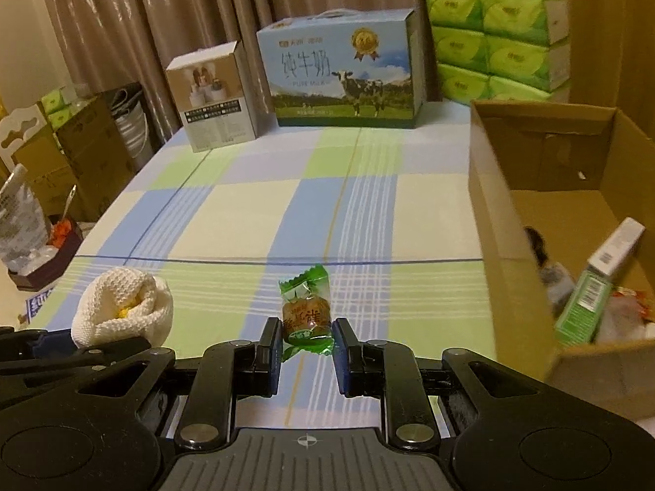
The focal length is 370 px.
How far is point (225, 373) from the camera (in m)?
0.080
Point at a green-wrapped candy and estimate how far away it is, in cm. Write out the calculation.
Location: (306, 315)
Opposite edges: (281, 314), (330, 311)
Size in pixels = √((330 − 281)² + (314 − 311)²) = 49 px
Physical size ≈ 2.0 cm
Depth = focal length × physical size ÷ size in pixels = 370 × 2.0 ÷ 49 = 15.1 cm
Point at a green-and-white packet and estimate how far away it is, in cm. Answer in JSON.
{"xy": [596, 288], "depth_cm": 24.3}
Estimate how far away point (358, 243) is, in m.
0.436
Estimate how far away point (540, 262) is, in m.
0.311
